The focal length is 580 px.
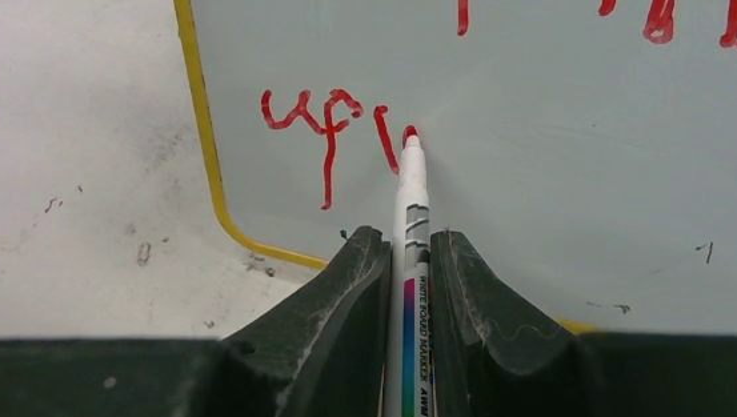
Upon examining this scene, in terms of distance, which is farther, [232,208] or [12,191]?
[12,191]

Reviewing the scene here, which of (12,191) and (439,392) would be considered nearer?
(439,392)

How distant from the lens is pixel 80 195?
306 mm

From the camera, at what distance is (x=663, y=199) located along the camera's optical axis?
0.573 feet

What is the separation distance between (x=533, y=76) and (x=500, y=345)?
11.4 centimetres

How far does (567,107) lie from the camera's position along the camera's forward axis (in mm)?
168

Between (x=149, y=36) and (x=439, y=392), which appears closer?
(x=439, y=392)

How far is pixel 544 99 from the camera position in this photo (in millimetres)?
169

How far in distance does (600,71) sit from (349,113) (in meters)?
0.084

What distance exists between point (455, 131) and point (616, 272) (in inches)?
3.01

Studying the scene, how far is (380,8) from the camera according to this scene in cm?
17.1

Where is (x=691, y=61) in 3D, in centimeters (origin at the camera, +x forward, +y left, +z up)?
(14.7, -8.7, 4.0)

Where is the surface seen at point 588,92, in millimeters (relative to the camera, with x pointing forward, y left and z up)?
(163, -65, 34)

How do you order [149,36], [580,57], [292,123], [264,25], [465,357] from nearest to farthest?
[465,357], [580,57], [264,25], [292,123], [149,36]

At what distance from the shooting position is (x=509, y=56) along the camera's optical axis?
6.50 inches

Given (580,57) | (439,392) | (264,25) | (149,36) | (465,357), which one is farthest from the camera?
(149,36)

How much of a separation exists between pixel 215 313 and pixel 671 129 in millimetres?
204

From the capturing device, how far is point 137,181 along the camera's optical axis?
1.001 feet

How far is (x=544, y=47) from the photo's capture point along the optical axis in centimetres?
16.0

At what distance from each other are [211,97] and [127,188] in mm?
112

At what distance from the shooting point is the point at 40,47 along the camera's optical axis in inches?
13.88

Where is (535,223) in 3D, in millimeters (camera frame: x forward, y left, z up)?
(198, -58, -5)

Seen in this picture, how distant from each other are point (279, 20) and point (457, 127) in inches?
2.67
